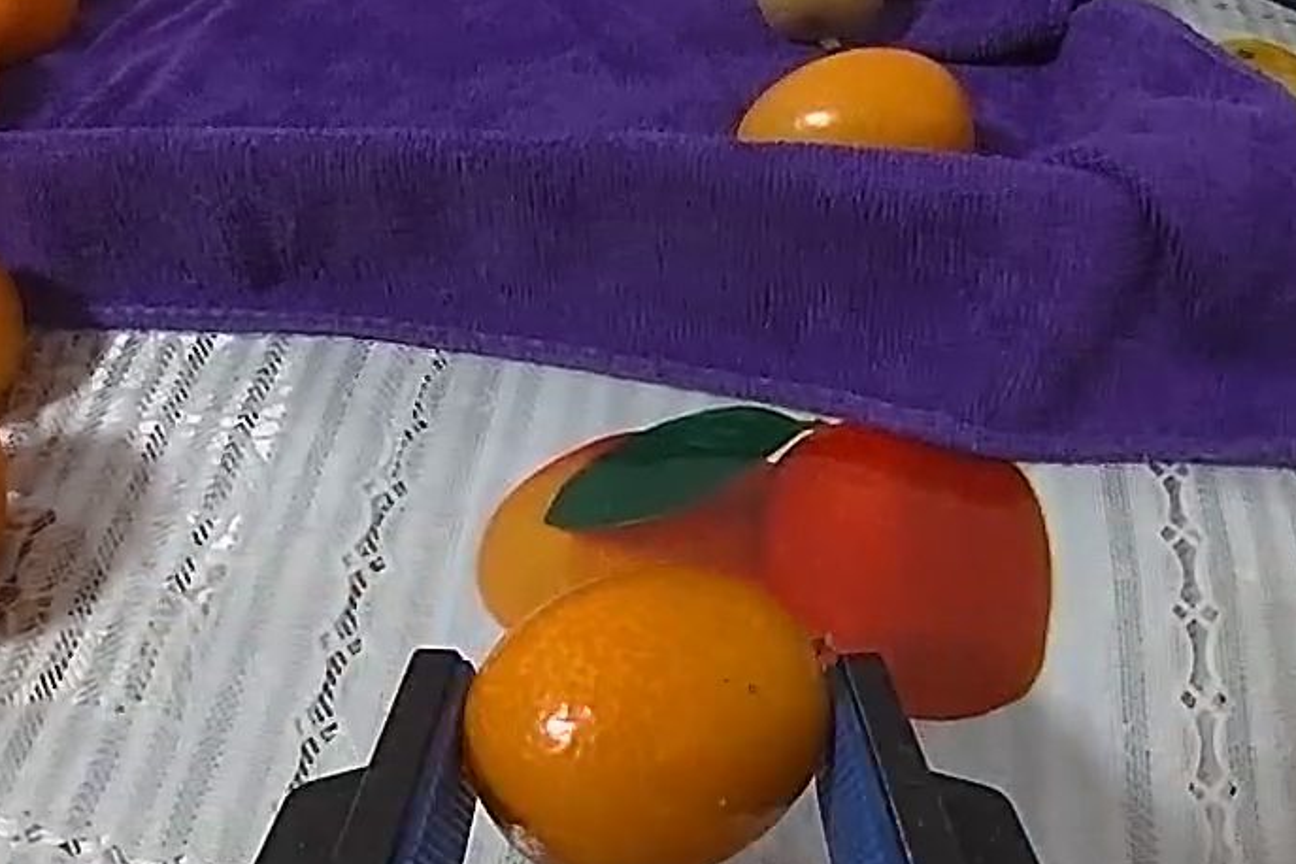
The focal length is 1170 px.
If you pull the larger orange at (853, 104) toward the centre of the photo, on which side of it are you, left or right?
left
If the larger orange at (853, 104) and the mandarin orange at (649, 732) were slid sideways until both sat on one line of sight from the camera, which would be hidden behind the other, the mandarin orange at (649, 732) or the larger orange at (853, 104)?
the larger orange
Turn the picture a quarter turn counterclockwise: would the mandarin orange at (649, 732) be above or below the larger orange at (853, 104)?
below
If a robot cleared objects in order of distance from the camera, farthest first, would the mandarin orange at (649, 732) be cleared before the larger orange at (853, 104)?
no
